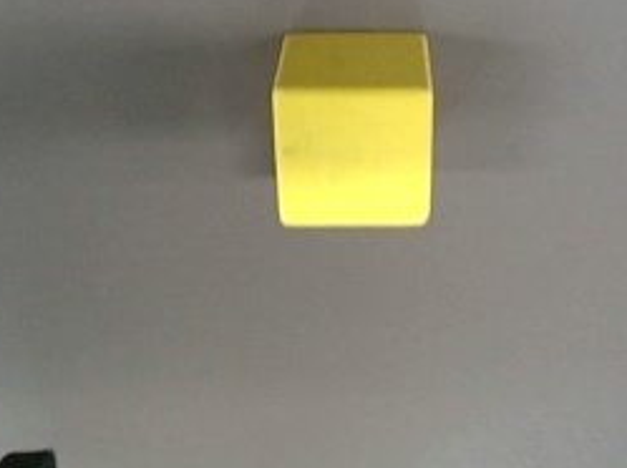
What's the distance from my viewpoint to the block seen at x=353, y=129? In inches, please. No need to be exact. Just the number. 12
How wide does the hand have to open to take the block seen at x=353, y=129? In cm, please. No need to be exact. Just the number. 5
